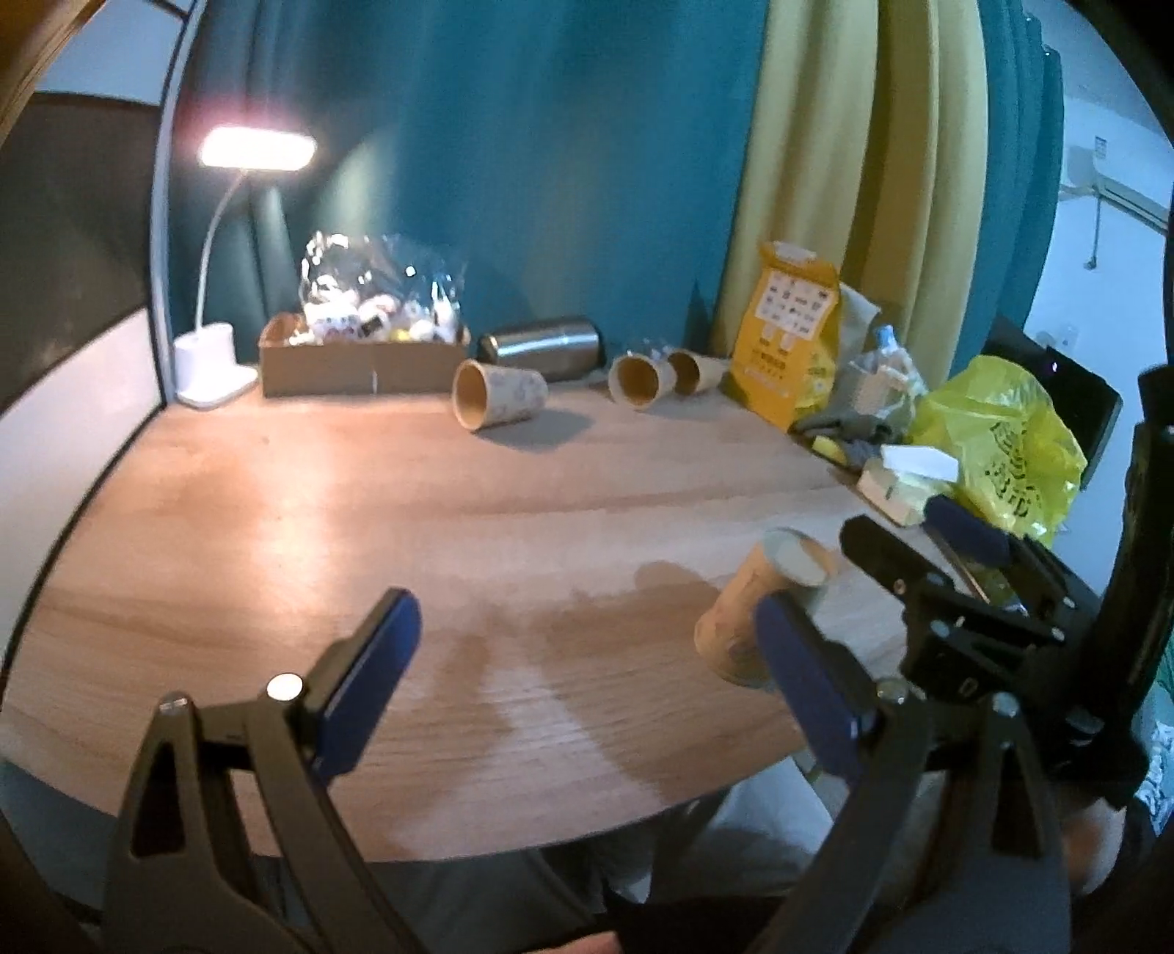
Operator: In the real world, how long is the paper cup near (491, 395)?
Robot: ~99 millimeters
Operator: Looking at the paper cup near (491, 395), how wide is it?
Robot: ~59 millimeters
